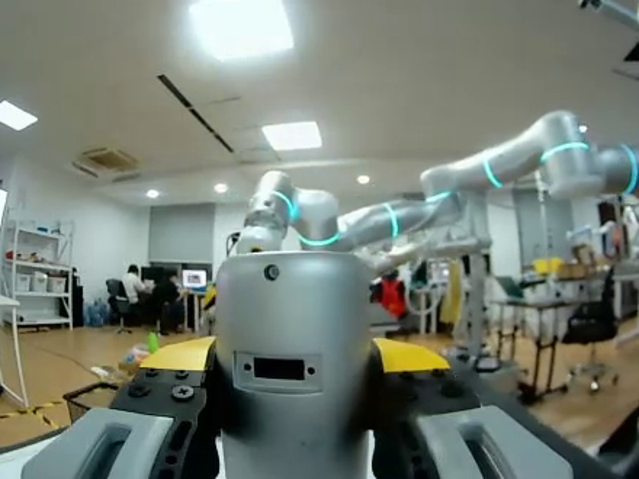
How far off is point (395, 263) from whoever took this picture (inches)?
The depth is 66.6 inches.
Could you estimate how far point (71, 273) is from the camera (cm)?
367.0 centimetres, roughly.
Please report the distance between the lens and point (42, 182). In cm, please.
329.1 centimetres from the camera.
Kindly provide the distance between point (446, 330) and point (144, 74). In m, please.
Approximately 5.158 metres.
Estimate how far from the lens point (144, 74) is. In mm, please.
Somewhere near 2036 millimetres.
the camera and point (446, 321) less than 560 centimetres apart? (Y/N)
Y
